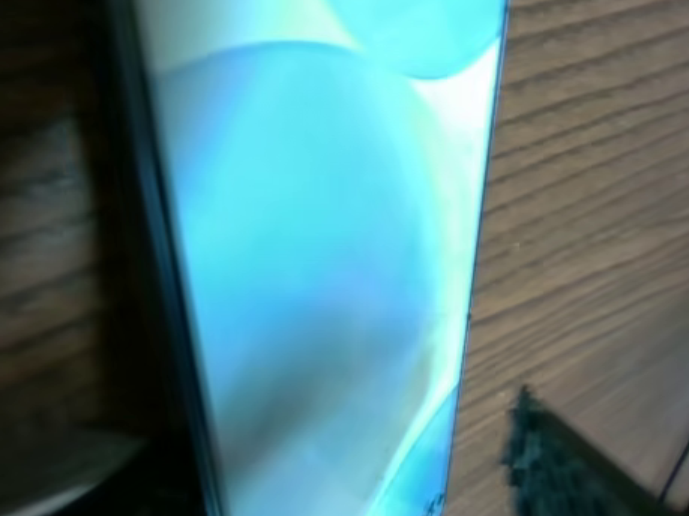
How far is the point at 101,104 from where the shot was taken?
6.6 cm

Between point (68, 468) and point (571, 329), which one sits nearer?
point (68, 468)

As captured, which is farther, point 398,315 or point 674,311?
point 674,311

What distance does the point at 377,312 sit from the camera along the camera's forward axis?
99 millimetres

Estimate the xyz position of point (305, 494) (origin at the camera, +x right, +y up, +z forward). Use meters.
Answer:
(-0.008, -0.052, 0.107)

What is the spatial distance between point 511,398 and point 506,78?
10.8cm

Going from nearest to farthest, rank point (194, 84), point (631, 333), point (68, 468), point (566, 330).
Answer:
point (194, 84)
point (68, 468)
point (566, 330)
point (631, 333)

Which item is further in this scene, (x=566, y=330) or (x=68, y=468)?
(x=566, y=330)

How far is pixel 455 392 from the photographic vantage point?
130mm

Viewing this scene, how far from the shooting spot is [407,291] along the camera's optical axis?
10.2cm

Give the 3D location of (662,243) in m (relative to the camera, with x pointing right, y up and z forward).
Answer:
(0.127, 0.006, 0.191)

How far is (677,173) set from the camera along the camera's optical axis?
0.572 feet

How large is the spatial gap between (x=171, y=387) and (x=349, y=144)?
5.3 centimetres

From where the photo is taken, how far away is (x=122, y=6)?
0.06 metres

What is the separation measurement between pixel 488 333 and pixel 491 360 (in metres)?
0.01

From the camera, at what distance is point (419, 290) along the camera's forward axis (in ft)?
0.34

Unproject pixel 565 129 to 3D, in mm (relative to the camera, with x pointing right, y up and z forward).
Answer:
(58, 34, 126)

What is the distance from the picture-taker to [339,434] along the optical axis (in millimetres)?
106

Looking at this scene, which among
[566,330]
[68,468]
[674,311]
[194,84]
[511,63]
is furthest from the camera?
[674,311]

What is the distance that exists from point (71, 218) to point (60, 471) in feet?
0.15

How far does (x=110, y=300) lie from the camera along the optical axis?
77 millimetres

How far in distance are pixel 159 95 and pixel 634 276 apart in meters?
0.19

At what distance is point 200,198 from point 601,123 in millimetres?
117
